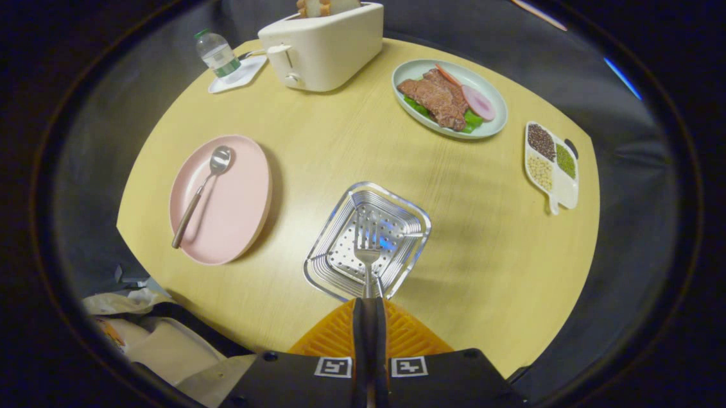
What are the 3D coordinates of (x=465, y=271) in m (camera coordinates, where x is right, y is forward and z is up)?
(0.141, 0.253, -0.106)

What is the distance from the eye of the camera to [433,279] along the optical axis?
253 mm

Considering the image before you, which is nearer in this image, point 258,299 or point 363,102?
point 258,299

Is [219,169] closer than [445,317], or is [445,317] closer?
[445,317]

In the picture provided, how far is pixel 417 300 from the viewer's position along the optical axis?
9.81 inches

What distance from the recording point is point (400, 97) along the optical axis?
26.8cm

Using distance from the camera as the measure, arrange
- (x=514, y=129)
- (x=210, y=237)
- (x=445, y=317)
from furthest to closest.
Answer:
(x=514, y=129) → (x=210, y=237) → (x=445, y=317)

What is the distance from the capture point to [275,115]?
0.309 metres

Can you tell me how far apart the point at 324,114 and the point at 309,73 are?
85mm

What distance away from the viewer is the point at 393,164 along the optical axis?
11.18 inches

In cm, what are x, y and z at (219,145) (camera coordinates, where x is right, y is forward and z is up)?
(-23.7, 27.7, 11.5)

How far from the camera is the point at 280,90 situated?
320 millimetres

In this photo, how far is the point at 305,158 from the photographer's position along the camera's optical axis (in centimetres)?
29.1

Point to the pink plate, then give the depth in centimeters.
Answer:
(239,217), 27.2 centimeters

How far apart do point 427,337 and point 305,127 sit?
12.93 inches

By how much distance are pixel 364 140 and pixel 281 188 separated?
0.470 feet

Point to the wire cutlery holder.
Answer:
(328,262)

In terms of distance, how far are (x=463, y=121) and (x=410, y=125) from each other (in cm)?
8.3

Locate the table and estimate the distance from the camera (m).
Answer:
(316, 146), 0.294 m

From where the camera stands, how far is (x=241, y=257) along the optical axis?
0.269 meters
